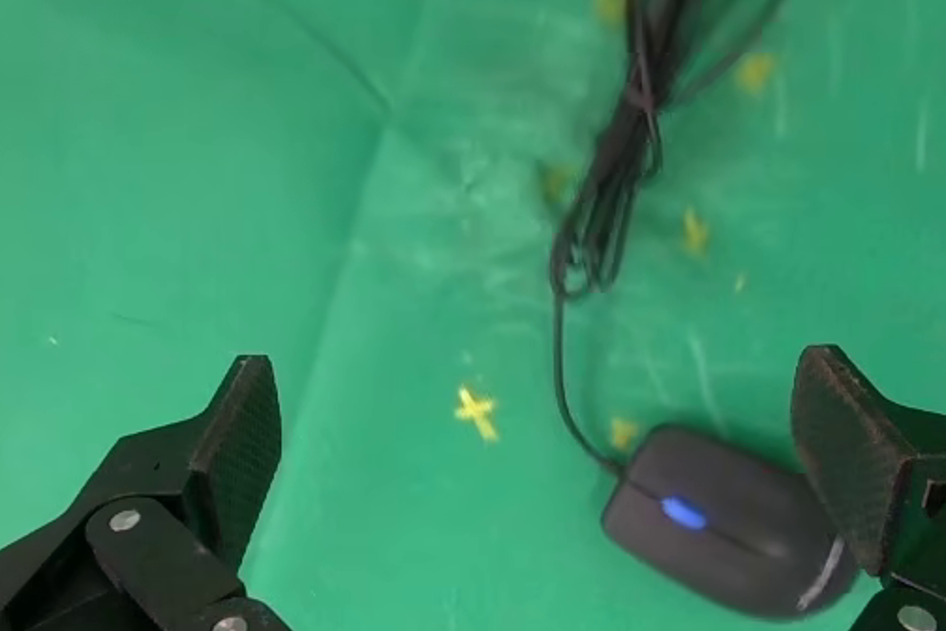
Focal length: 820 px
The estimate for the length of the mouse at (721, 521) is 0.091 metres.
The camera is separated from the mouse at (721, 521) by 0.287 metres.
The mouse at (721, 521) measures 0.055 metres across.
